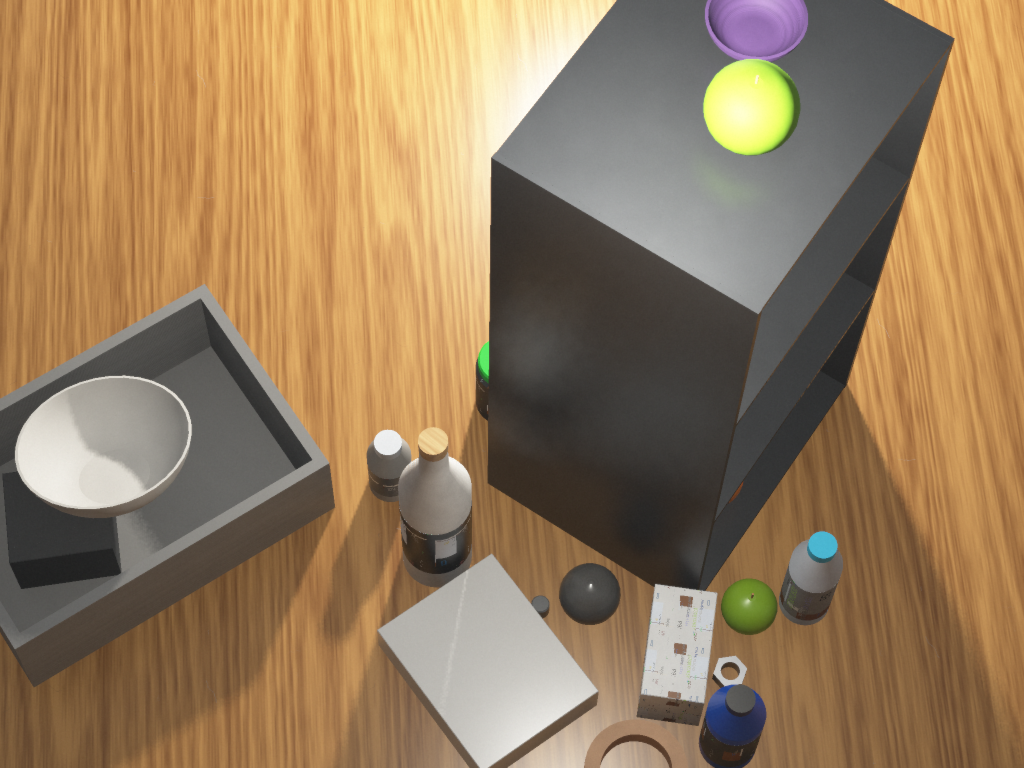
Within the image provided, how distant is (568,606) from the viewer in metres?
2.616

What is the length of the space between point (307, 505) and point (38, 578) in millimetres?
300

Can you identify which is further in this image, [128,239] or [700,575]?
[128,239]

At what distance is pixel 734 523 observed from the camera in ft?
8.870

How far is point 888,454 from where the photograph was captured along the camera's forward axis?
275.0 cm

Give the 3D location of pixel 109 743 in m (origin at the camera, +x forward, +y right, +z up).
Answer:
(2.590, -0.427, -0.381)

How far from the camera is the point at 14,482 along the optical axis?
8.641 ft

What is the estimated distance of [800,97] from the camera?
2.134 meters

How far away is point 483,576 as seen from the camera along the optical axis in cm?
262.8

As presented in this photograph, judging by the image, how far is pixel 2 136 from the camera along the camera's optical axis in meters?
2.918

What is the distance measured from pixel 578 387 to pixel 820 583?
1.230ft

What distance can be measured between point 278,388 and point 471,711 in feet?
1.504

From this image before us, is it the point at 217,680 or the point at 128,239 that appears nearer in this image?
the point at 217,680

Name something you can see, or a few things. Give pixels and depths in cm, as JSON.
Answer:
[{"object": "box", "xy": [677, 655], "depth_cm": 256.1}]

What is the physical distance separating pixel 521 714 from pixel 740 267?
0.695m

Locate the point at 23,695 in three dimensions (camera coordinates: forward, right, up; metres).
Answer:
(2.612, -0.522, -0.333)

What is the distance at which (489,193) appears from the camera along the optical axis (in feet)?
9.489
